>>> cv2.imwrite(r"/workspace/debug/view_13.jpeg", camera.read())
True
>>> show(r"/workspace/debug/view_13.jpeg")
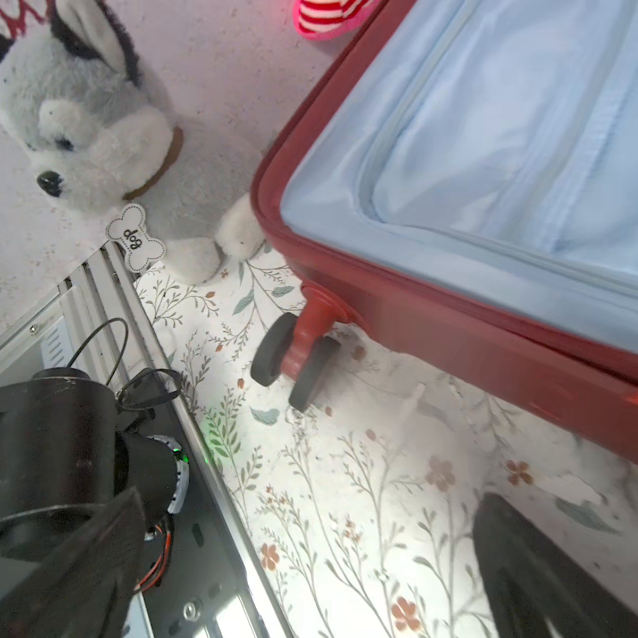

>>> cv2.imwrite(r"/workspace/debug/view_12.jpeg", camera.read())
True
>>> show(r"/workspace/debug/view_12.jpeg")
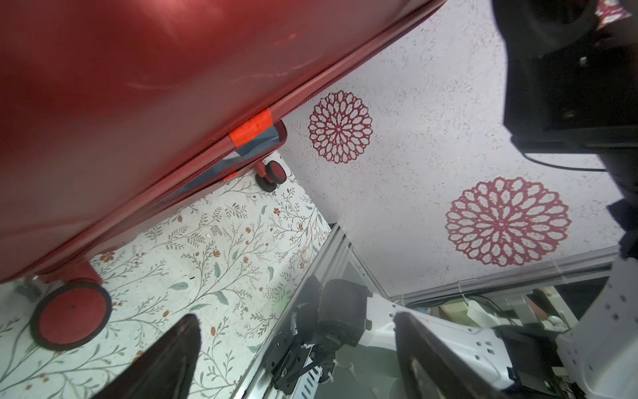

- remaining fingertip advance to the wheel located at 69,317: 8.3 cm.
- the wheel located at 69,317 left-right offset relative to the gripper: 23.1 cm to the left.
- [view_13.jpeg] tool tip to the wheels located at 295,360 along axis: 15.3 cm.
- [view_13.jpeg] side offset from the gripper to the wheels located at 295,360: 1.3 cm to the left.
